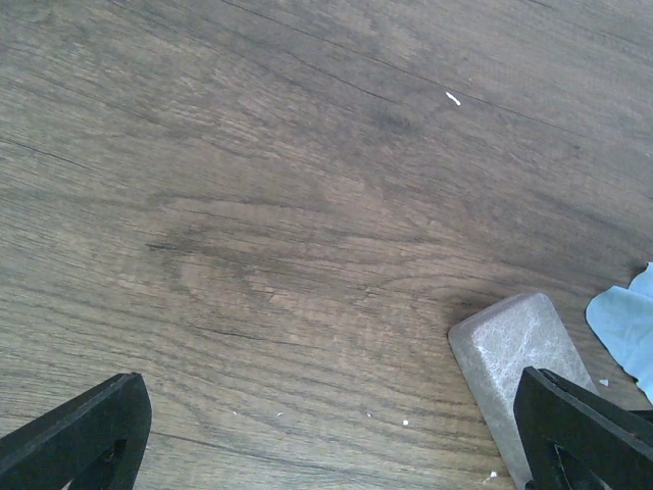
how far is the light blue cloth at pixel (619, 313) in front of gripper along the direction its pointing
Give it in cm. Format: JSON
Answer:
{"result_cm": 19.1}
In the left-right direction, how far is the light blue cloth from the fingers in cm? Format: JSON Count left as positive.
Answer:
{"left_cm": -22.9}
